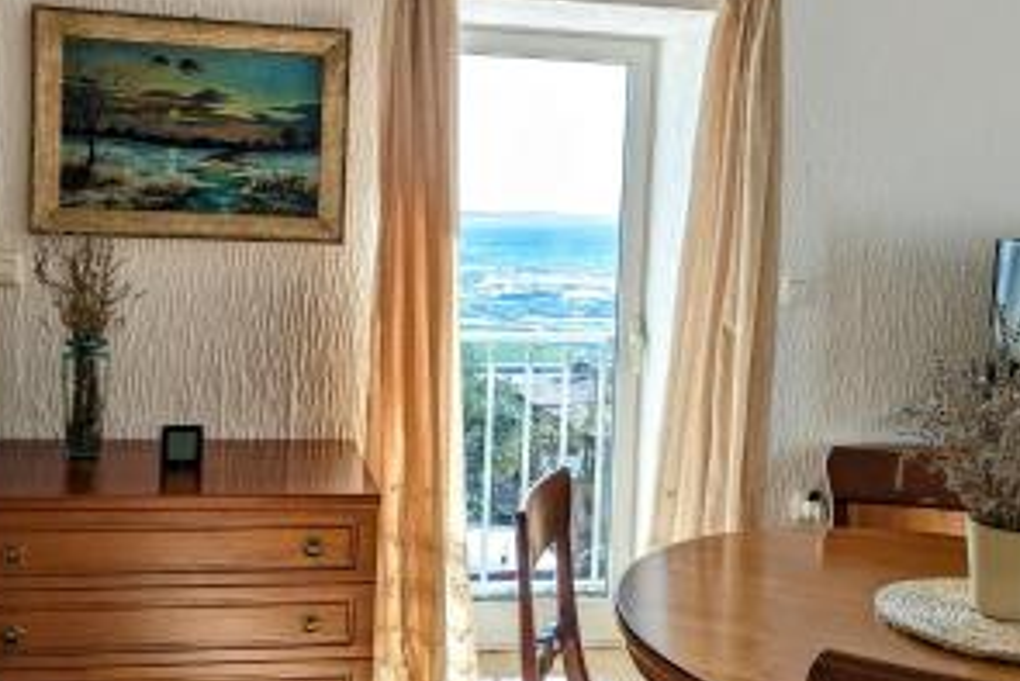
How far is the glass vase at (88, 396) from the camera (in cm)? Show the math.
Edges: (86, 332), (85, 460)
Real size: about 29.9 cm
Size in the image = sqrt((86 - 85)^2 + (460 - 332)^2) = 128 px
Focal length: about 1330 px
Depth = focal length * real size / size in the image = 1330 * 29.9 / 128 = 310.7 cm
